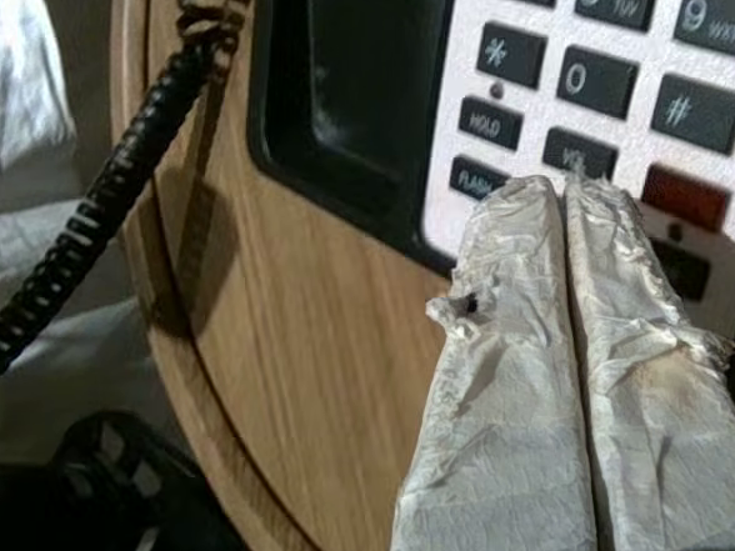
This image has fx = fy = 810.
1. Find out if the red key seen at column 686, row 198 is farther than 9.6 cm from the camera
Yes.
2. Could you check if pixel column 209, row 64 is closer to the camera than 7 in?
No.
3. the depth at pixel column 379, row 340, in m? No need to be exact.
0.23 m.
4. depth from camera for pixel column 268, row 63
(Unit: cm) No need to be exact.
20 cm.
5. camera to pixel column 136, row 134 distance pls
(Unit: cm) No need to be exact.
28 cm.
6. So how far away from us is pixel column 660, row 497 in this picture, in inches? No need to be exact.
3 in.
